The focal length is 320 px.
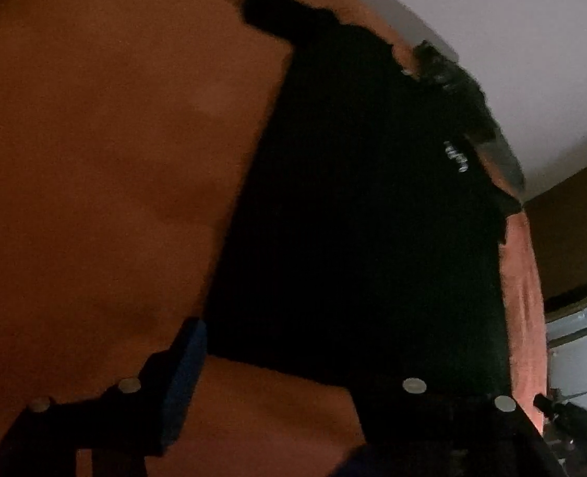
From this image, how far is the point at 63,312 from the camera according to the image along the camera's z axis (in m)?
0.139

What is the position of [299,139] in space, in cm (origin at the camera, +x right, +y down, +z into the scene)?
(0.6, -9.2, 28.9)

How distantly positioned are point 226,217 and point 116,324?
0.359 ft

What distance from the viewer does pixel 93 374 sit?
13.6 centimetres

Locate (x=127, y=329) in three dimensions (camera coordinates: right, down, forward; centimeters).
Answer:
(-9.3, 5.2, 15.8)

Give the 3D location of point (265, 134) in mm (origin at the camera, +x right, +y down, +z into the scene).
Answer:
(-25, -96, 283)

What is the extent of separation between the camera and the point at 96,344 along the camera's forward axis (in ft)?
0.473

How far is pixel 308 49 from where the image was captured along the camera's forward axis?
0.383 m

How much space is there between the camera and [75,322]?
0.465ft

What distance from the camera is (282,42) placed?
0.376 metres

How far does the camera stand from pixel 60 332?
0.134 meters

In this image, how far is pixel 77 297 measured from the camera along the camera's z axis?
0.147m

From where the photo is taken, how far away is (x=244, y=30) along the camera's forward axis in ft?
1.120
